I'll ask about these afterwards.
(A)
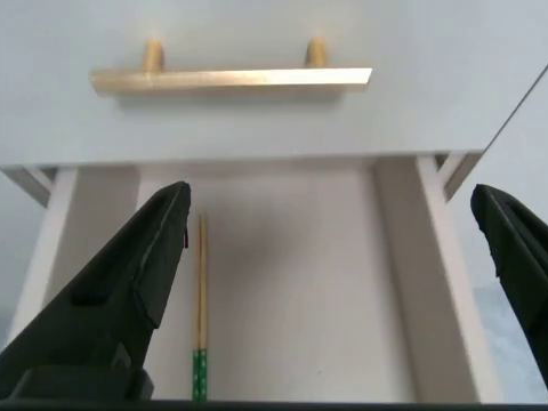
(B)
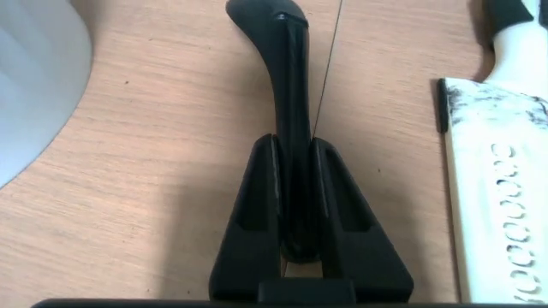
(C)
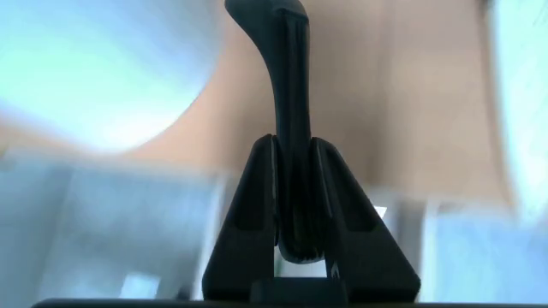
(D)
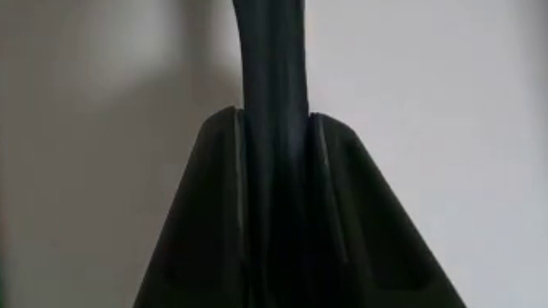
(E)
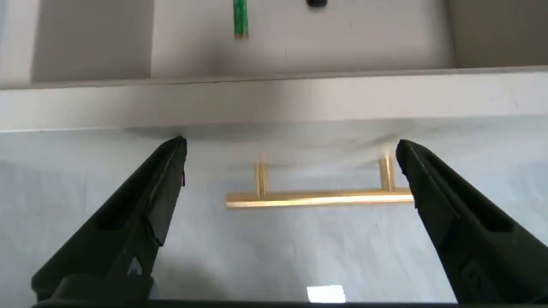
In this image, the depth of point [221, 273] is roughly 27.6 cm.
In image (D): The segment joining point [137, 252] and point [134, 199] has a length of 1.9 cm.
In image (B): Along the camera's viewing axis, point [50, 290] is 13.6 cm out.
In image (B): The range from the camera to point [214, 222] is 14.7 cm.
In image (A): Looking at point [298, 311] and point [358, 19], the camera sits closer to point [358, 19].
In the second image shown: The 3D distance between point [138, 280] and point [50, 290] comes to 4.3 cm.
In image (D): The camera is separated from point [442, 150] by 21.8 cm.
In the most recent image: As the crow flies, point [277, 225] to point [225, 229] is 5.3 cm.
